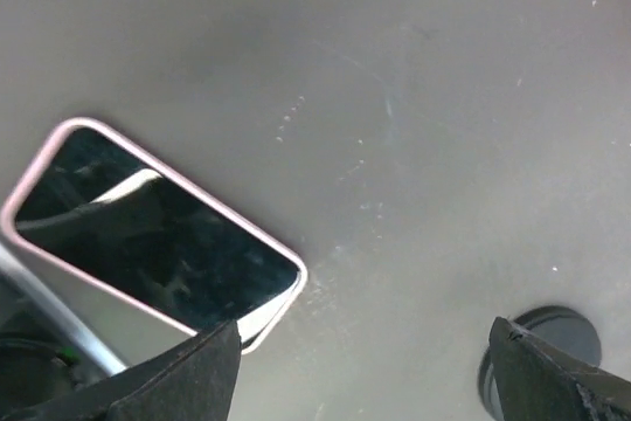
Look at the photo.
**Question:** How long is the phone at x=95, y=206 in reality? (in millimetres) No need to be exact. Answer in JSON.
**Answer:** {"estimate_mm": 153}

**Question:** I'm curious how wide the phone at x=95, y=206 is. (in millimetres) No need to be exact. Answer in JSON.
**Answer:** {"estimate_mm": 78}

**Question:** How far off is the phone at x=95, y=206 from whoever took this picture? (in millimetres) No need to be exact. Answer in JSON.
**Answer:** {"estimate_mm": 237}

